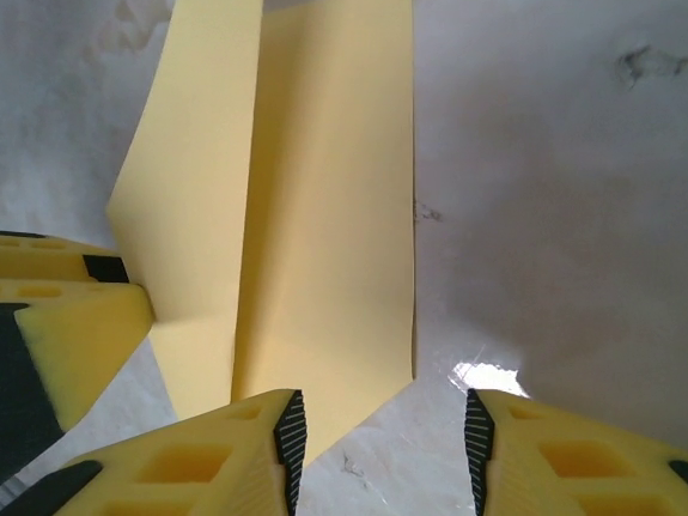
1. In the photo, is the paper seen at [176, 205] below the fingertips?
No.
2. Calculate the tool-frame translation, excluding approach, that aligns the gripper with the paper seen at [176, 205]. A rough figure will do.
2 in to the left and 1 in up.
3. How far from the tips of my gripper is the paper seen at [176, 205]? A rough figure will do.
3 in.
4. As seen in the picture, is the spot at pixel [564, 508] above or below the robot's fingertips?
Below.
